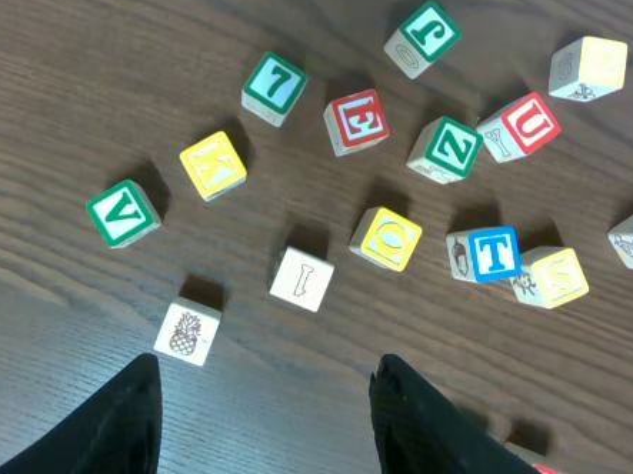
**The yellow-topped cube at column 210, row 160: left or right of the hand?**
left

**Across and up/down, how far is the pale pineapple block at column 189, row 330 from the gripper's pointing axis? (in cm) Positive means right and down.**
(-4.2, 10.3)

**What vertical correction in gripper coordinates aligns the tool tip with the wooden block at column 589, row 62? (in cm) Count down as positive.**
-3.3

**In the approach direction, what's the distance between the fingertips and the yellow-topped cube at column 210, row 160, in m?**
0.188

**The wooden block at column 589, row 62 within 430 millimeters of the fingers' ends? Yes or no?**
yes

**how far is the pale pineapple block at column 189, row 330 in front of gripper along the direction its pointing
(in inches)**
5.5

